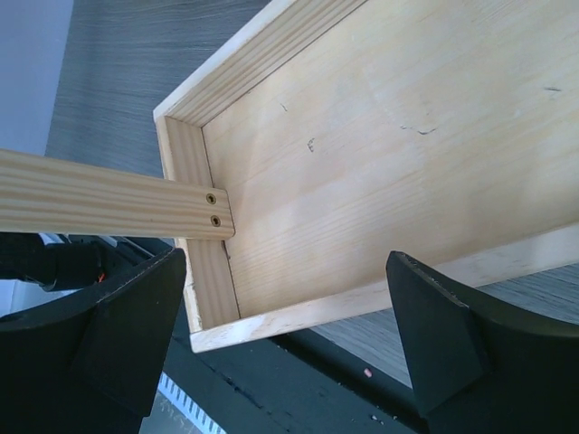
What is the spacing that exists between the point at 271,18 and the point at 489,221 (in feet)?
0.69

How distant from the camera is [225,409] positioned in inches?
13.13

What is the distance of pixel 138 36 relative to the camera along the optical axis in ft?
1.57

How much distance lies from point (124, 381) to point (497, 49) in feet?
0.84

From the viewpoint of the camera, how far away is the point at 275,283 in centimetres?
30.5

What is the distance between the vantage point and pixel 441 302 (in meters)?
0.10

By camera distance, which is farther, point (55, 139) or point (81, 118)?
point (55, 139)

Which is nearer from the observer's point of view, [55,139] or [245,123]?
[245,123]

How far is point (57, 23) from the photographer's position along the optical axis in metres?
0.62

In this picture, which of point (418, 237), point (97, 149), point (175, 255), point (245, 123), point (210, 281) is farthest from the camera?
point (97, 149)

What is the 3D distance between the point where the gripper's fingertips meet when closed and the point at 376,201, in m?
0.13

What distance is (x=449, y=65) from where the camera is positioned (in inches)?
9.12

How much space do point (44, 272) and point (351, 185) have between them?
1.216 ft

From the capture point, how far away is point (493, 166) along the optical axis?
21.3 cm

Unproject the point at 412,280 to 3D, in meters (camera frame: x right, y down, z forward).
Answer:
(0.041, 0.022, 0.119)

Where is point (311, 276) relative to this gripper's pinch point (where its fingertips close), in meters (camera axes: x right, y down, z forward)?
(0.019, 0.030, 0.135)

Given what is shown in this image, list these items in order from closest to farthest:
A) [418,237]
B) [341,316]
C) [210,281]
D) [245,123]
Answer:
[341,316], [418,237], [210,281], [245,123]

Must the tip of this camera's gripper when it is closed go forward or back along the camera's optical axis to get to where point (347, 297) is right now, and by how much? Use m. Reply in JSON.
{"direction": "forward", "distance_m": 0.064}

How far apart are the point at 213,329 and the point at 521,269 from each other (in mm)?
214

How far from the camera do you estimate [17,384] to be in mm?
61

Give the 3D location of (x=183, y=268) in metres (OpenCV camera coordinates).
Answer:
(-0.046, 0.022, 0.151)

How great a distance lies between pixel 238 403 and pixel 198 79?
0.30 meters

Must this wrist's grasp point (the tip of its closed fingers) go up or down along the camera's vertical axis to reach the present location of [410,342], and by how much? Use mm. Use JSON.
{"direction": "down", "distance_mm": 25}

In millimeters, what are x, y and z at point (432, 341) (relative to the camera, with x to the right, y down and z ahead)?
(41, 36, 102)

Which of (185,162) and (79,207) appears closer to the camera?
(79,207)

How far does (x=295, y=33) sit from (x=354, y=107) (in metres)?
0.08

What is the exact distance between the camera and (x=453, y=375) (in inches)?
3.50
